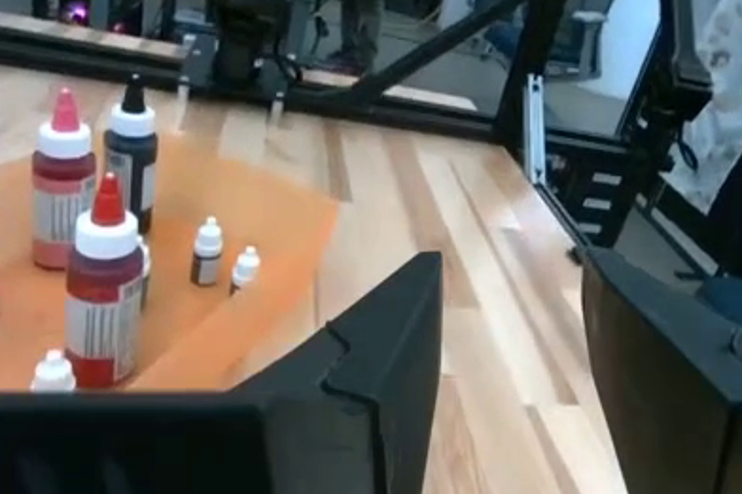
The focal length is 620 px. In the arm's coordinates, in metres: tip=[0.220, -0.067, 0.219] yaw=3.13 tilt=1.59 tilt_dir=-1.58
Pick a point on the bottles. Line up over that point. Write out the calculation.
Bottles: at (103, 282)
Where the gripper would land: below the image
Offset right in the image ~ -0.157 m
Offset up in the image ~ 0.171 m
Image right, in the arm's axes = (cos(yaw), sin(yaw)) = (cos(3.13), sin(3.13)) = (-1.000, 0.012)
Image up, in the arm's axes = (-sin(yaw), cos(yaw)) = (-0.012, -1.000)
Move = offset right * image right + offset up * image up = -0.157 * (-1.000, 0.012) + 0.171 * (-0.012, -1.000) = (0.155, -0.173) m
Goal = tip + move = (0.220, -0.067) + (0.155, -0.173) = (0.375, -0.240) m
Distance to move = sqrt(0.155**2 + (-0.173)**2) = 0.232 m
Lined up before the move (within 0.02 m)? 0.232 >= 0.02, so no
